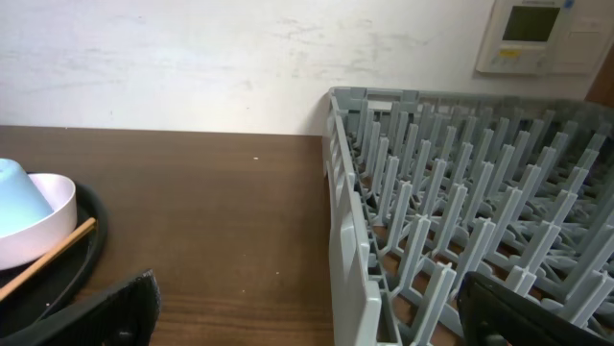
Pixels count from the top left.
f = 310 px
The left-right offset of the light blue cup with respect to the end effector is 27.8 centimeters to the left.
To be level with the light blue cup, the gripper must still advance 18.9 centimeters.
